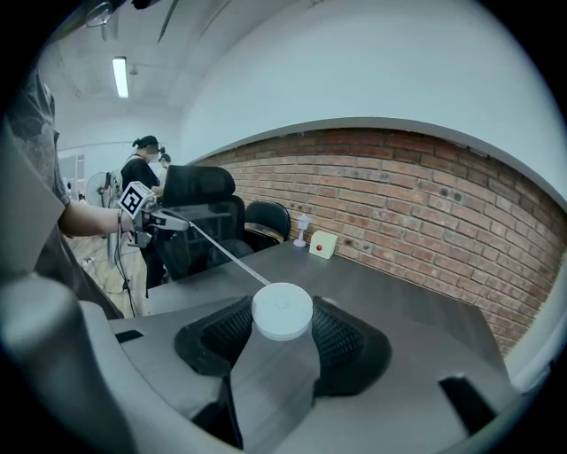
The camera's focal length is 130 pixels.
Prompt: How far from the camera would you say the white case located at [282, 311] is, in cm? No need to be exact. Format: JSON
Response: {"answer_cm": 10}

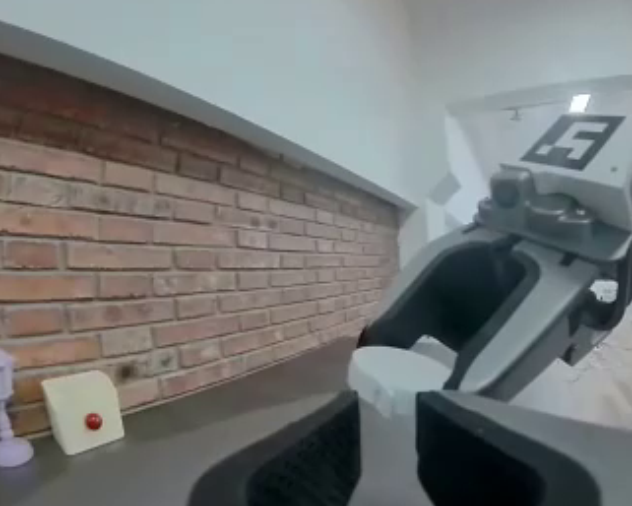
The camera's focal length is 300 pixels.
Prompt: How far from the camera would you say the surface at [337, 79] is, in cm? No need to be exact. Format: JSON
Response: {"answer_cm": 110}

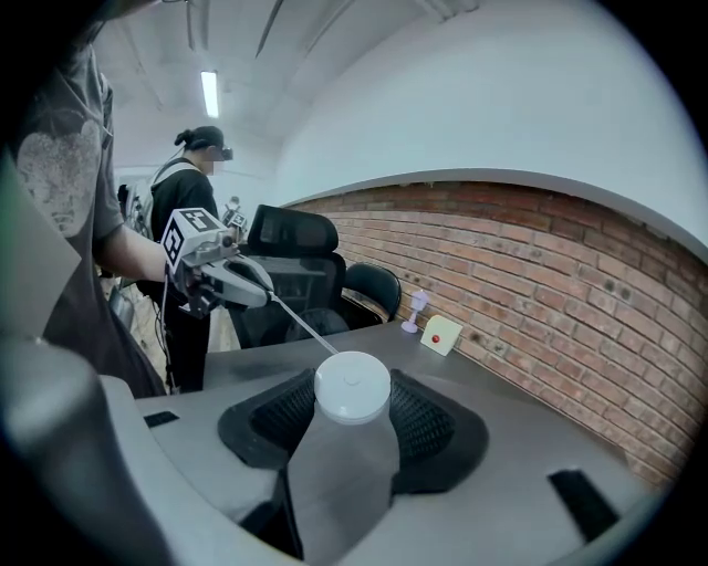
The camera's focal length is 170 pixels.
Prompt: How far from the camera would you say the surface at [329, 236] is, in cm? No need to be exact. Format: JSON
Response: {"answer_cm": 68}

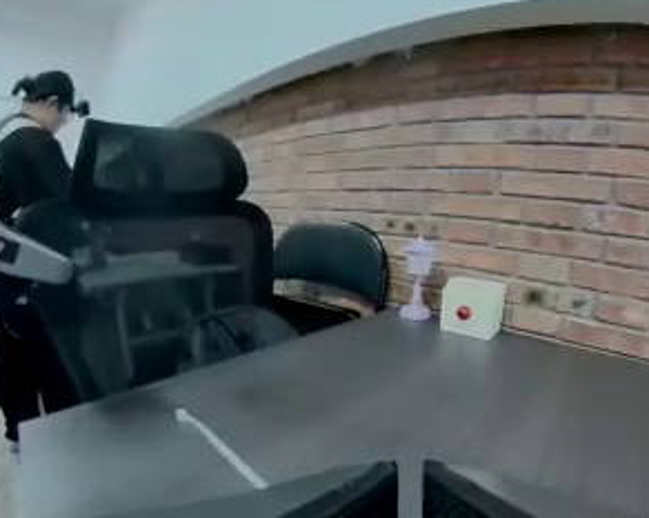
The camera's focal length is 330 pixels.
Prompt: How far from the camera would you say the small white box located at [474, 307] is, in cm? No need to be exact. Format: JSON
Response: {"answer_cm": 62}

